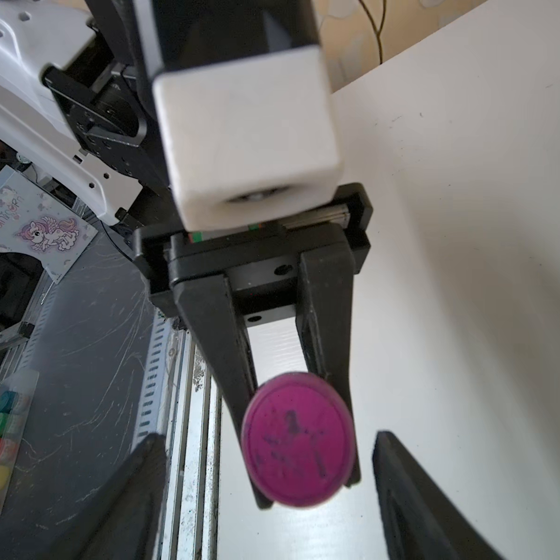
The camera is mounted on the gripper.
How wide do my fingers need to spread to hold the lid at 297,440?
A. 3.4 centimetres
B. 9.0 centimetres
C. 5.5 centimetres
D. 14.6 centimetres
A

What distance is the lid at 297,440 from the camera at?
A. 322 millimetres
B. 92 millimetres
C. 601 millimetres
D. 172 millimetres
B

